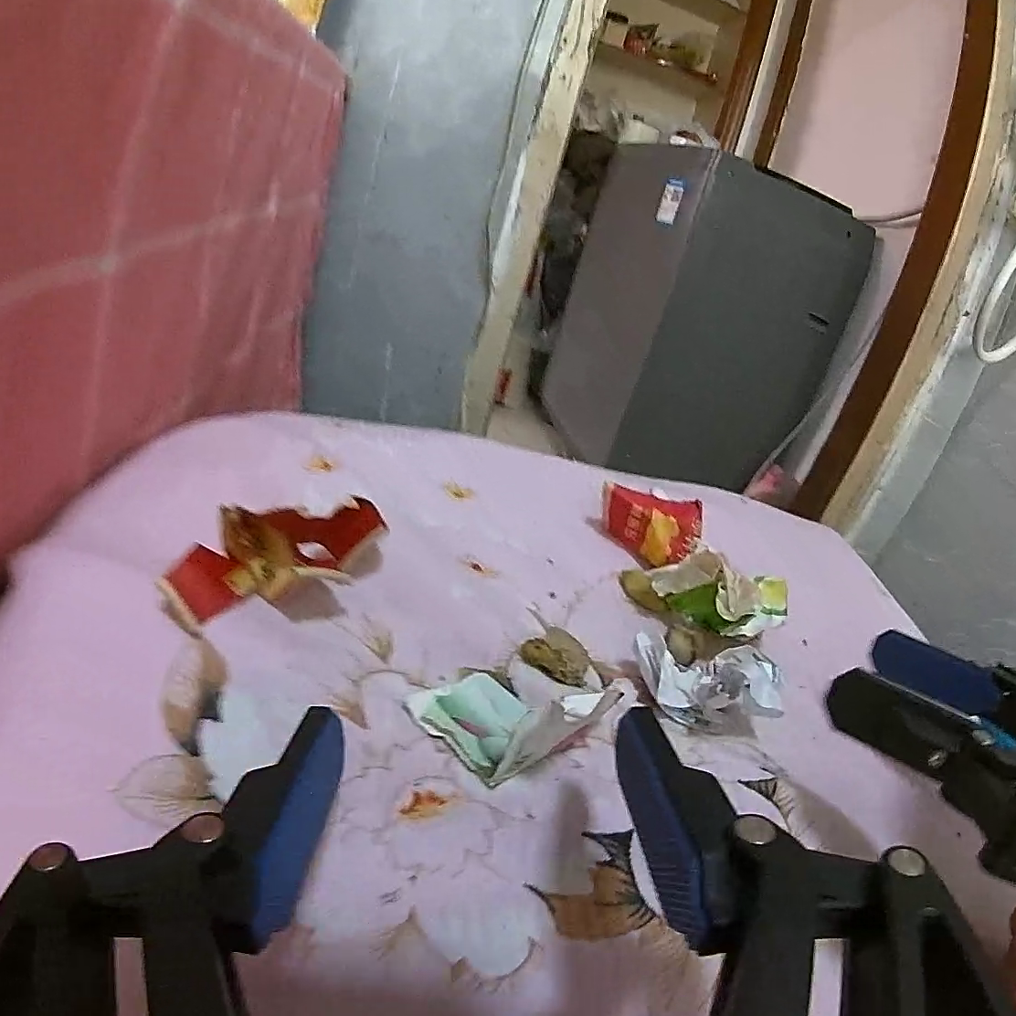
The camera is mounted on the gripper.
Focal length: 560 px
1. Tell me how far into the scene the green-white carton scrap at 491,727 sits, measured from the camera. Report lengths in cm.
15 cm
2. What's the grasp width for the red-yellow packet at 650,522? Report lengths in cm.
3 cm
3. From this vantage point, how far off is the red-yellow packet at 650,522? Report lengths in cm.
24 cm
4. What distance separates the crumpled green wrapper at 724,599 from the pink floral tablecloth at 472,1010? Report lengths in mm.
161 mm
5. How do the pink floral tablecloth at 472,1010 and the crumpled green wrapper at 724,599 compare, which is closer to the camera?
the pink floral tablecloth
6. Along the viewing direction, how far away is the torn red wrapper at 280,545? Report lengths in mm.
171 mm
